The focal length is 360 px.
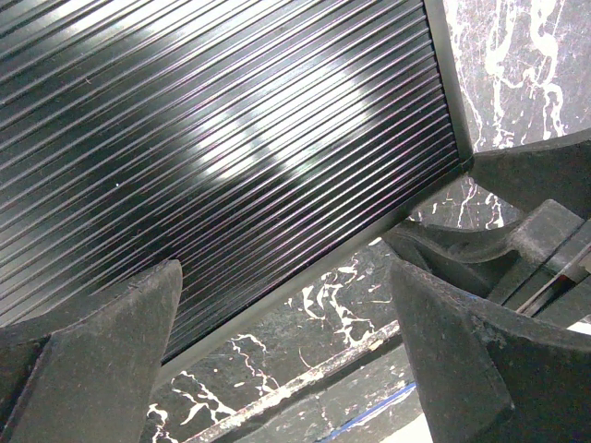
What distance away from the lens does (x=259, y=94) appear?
0.133 m

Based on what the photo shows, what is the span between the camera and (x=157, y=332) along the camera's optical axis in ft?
0.417

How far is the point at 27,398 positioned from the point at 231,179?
96 mm

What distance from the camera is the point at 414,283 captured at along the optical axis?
0.122m

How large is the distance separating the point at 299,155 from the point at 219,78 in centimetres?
4.3

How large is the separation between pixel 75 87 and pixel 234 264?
0.286 ft

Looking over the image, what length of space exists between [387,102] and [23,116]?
132 millimetres

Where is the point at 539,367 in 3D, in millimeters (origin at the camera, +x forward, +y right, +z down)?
(63, 44, 25)

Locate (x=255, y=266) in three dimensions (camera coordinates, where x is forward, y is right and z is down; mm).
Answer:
(162, -15, 19)

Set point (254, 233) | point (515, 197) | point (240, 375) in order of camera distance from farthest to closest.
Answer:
point (240, 375) > point (515, 197) > point (254, 233)

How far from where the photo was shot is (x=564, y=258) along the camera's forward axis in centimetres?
10.6

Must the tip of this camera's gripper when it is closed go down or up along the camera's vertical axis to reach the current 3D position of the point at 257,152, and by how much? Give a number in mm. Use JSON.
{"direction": "up", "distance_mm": 46}

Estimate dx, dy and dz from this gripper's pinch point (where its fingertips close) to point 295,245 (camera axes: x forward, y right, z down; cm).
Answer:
(1.6, 0.5, -0.8)

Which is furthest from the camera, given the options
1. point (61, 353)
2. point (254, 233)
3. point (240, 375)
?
point (240, 375)

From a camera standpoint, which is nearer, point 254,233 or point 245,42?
point 245,42

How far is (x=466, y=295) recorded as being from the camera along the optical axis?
4.00 inches

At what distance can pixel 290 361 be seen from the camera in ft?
0.937

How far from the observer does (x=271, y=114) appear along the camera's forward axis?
138mm

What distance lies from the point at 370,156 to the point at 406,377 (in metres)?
0.281

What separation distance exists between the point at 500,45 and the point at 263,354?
0.894ft

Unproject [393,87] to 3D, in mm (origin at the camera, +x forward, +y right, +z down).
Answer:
(151, 44, -58)

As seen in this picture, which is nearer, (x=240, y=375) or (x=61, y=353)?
(x=61, y=353)

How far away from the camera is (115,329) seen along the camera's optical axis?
0.311 ft

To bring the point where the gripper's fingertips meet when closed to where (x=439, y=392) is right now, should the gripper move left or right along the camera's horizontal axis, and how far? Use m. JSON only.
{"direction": "right", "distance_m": 0.045}

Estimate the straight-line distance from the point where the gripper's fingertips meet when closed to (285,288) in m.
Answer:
0.026

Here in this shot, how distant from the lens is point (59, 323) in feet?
0.259
